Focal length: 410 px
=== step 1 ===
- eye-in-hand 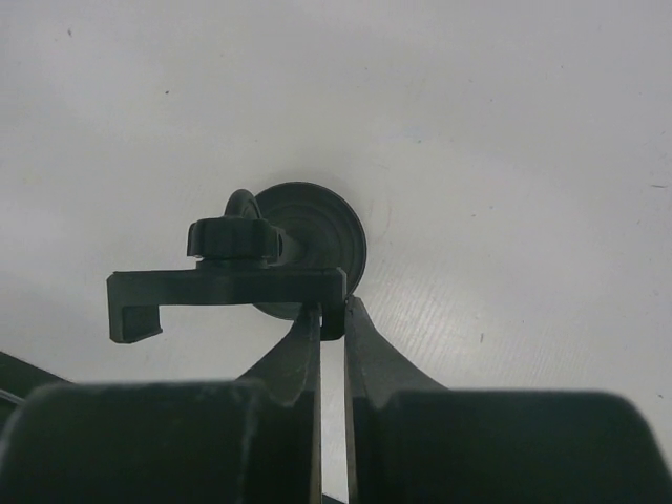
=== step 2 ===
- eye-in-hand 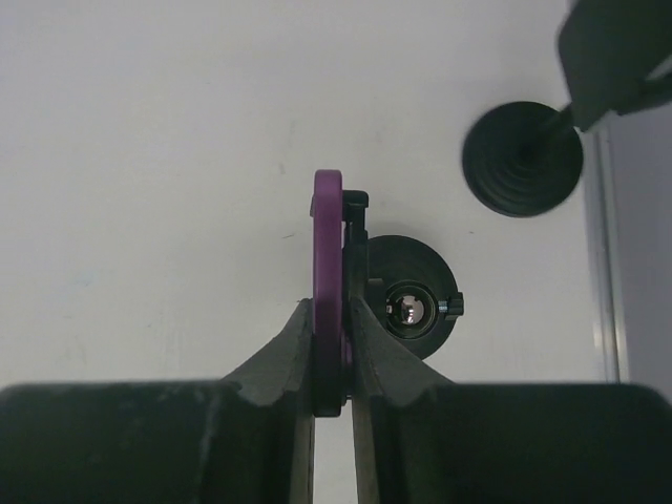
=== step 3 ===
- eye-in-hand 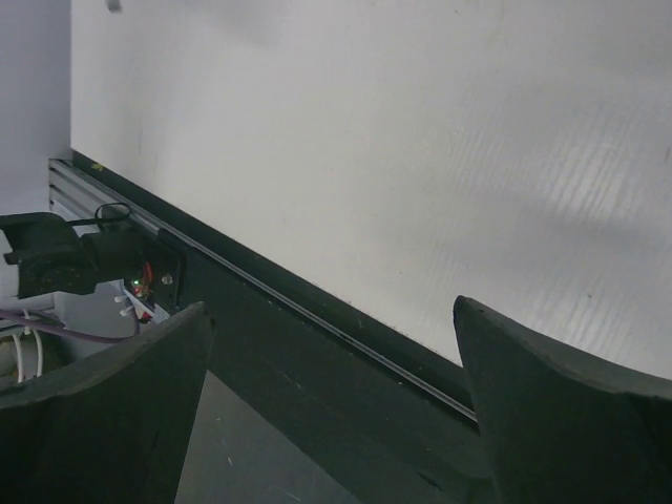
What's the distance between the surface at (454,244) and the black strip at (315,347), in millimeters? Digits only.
162
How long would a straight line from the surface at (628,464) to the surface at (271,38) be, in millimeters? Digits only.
383
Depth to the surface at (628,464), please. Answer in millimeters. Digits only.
62
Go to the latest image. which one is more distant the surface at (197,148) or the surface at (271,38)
surface at (197,148)
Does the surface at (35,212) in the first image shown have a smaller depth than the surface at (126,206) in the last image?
yes
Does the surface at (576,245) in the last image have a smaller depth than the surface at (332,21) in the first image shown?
yes
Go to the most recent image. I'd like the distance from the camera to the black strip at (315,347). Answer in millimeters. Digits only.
369
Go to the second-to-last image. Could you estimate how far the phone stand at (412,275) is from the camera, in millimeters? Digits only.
345
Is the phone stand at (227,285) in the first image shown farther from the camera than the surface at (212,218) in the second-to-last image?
no
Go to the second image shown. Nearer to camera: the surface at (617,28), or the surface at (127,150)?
surface at (617,28)
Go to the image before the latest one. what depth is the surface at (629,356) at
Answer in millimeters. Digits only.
383
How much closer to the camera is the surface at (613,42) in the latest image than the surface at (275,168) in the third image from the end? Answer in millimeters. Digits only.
136
